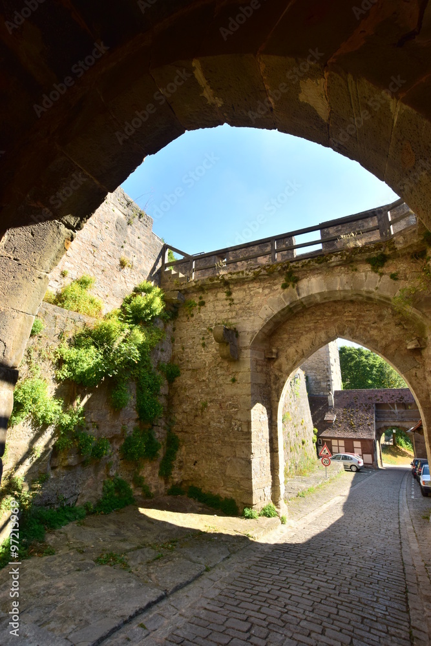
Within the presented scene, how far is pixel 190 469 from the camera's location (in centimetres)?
732

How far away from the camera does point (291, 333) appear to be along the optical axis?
747 cm

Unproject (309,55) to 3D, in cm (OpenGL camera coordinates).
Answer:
(40, 115, -139)

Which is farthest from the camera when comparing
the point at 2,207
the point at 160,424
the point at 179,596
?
the point at 160,424

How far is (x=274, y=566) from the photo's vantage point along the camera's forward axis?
15.3ft

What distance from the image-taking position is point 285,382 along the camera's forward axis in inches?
291

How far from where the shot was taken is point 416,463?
16.8m

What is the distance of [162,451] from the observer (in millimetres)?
7344

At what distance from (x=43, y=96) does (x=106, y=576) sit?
4.65 meters

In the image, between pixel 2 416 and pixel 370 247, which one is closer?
pixel 2 416

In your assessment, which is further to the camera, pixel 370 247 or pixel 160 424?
pixel 160 424

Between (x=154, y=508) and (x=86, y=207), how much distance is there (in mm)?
6023

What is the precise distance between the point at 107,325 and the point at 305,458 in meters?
9.68

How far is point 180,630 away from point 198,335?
18.2 feet

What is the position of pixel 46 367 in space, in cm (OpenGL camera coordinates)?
(-270, -71, -516)

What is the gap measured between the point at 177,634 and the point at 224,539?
248 centimetres

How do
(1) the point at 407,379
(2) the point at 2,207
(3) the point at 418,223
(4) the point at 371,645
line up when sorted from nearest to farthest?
(2) the point at 2,207 < (4) the point at 371,645 < (3) the point at 418,223 < (1) the point at 407,379

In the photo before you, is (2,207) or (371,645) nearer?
(2,207)

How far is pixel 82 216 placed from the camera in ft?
7.43

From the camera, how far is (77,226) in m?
2.29

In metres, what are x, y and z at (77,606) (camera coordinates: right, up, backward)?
(-1.36, -2.78, -3.15)

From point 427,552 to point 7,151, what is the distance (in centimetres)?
765

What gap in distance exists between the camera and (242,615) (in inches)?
132
